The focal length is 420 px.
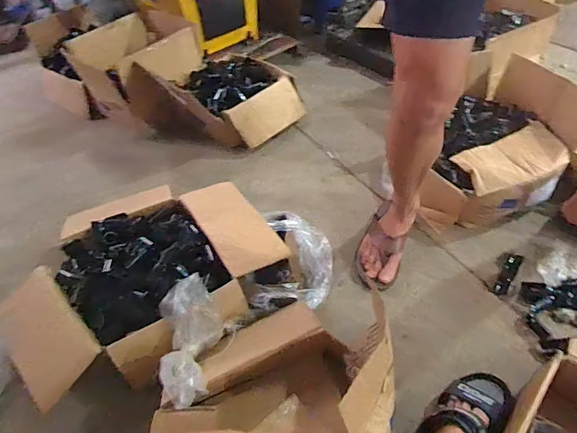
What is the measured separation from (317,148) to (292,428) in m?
0.86

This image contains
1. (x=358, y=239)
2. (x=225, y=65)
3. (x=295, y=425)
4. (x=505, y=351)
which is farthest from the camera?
(x=225, y=65)

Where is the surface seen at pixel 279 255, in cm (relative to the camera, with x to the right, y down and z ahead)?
(-1.9, 8.4, 92.3)

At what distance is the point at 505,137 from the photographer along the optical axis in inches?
41.29

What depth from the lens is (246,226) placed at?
0.95 meters

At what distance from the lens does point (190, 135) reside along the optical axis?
1.58 m

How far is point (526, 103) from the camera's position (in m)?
1.14

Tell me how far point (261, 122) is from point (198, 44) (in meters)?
0.43

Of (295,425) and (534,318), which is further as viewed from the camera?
(534,318)

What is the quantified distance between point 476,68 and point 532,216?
17.33 inches

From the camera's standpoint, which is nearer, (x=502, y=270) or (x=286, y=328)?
(x=286, y=328)

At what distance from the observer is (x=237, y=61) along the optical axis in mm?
1612

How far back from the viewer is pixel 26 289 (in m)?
0.96

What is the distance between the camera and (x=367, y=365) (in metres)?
0.61

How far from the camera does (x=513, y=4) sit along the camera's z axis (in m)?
1.32

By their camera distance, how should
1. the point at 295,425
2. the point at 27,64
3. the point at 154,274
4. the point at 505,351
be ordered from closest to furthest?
the point at 295,425, the point at 505,351, the point at 154,274, the point at 27,64

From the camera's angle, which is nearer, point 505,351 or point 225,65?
point 505,351

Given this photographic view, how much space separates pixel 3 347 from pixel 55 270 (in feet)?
0.59

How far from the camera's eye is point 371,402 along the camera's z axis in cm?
67.2

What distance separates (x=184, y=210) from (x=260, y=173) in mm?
322

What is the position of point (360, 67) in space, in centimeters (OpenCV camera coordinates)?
(31.2, -64.6, 181.7)

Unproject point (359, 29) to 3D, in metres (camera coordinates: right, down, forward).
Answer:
(0.297, -0.774, 1.740)

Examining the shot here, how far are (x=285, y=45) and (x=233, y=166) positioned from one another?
30.16 inches
